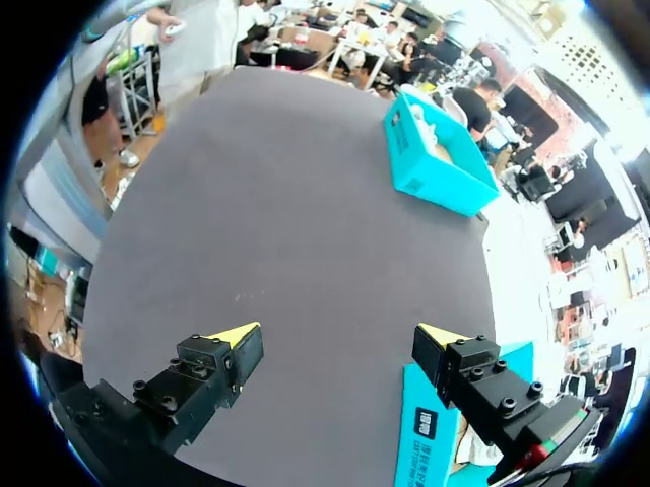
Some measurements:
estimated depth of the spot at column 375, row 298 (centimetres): 38.1
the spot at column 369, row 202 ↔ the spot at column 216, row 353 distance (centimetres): 44.4
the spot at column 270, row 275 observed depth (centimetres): 33.8
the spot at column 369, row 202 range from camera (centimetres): 46.9
